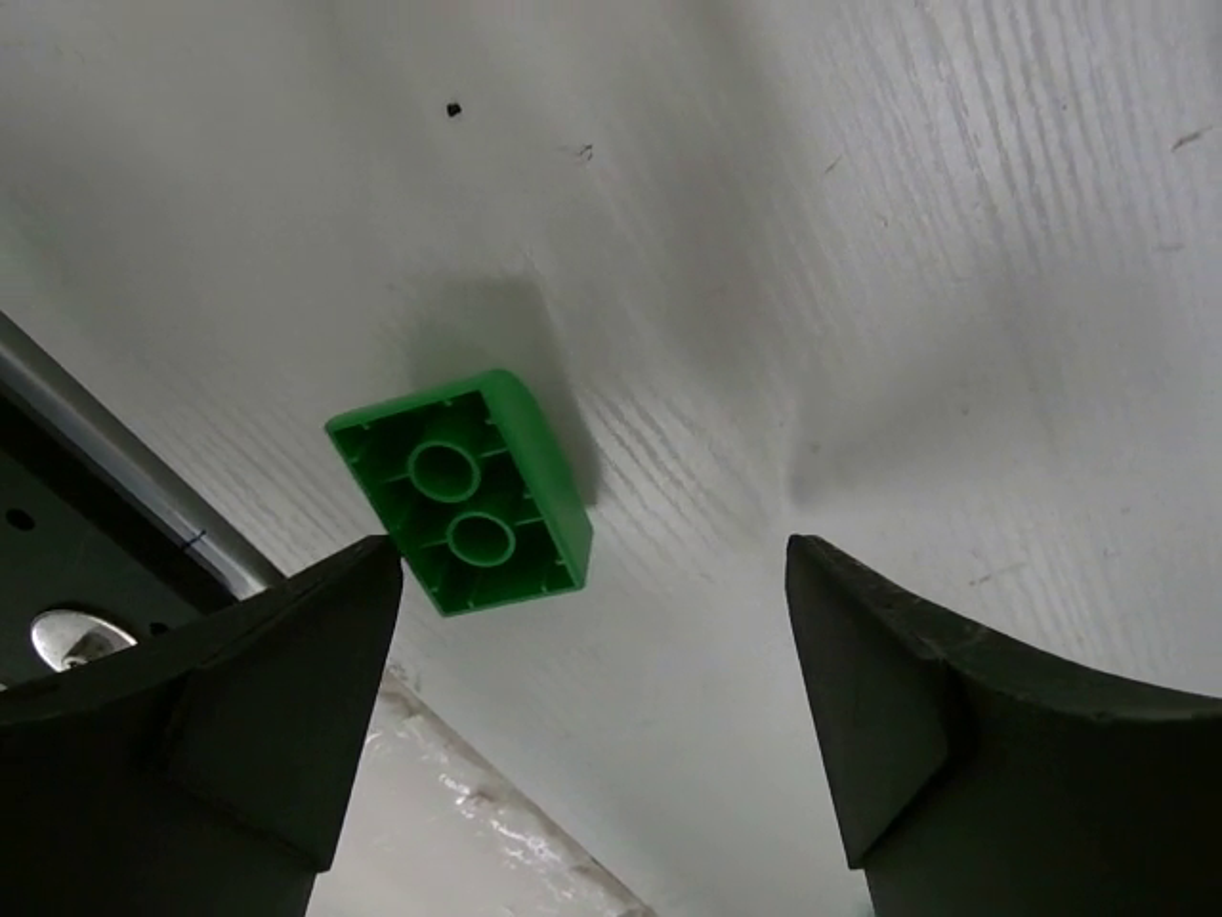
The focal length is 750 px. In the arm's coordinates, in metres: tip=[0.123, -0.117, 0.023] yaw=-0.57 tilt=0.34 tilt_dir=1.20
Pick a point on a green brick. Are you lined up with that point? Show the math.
Green brick: at (468, 501)
Going straight down, the gripper lands at: (587, 550)
Error right in the image ≈ -0.022 m
Error up in the image ≈ 0.013 m
Image right, in the arm's axes = (cos(yaw), sin(yaw)) = (cos(-0.57), sin(-0.57)) = (0.842, -0.540)
Image up, in the arm's axes = (-sin(yaw), cos(yaw)) = (0.540, 0.842)
Move = error right * image right + error up * image up = -0.022 * (0.842, -0.540) + 0.013 * (0.540, 0.842) = (-0.012, 0.023) m
Goal = tip + move = (0.123, -0.117) + (-0.012, 0.023) = (0.111, -0.094) m
Distance to move = sqrt((-0.012)^2 + 0.023^2) = 0.026 m
Lined up (within 0.02 m)? 0.026 >= 0.02, so no
